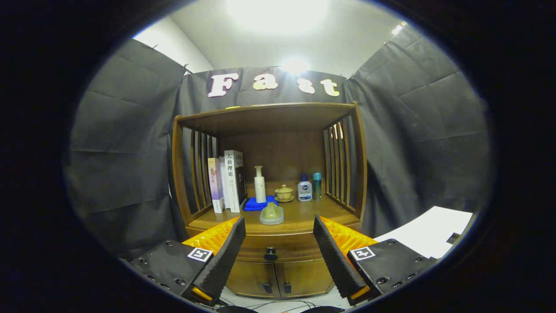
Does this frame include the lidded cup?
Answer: yes
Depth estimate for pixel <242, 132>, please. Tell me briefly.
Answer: Along the camera's viewing axis, pixel <242, 132> is 0.637 m out.
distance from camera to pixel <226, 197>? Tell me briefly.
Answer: In camera coordinates, pixel <226, 197> has a depth of 0.523 m.
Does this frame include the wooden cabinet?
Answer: yes
